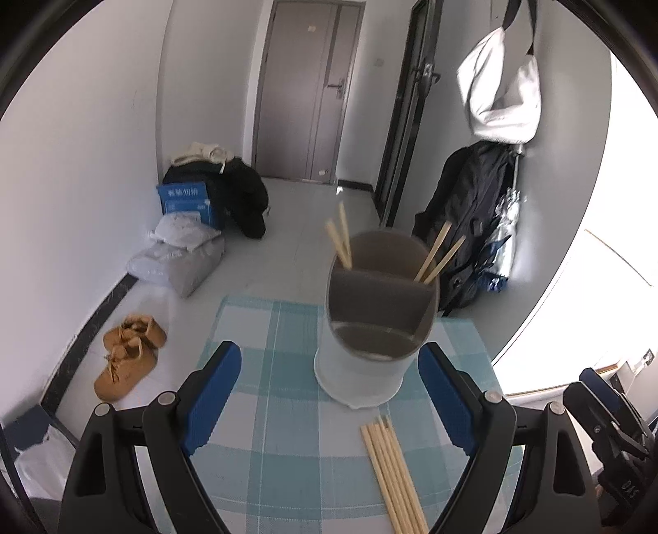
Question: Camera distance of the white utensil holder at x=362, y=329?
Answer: 23.2 centimeters

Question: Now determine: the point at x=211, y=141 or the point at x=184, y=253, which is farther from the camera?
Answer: The point at x=211, y=141

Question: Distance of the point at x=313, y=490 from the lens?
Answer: 18.7 centimeters

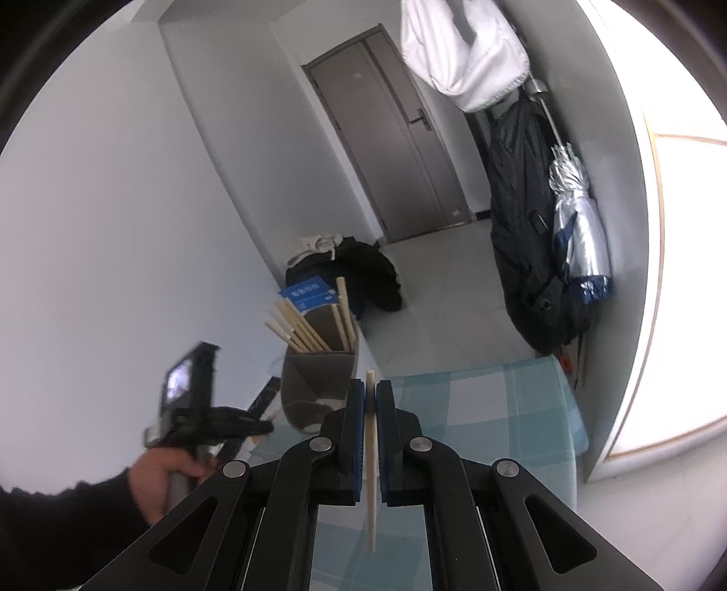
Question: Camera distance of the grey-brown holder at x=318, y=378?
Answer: 30.8 centimeters

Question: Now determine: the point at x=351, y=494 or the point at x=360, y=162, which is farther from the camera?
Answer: The point at x=360, y=162

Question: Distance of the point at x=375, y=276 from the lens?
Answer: 141.9 centimeters

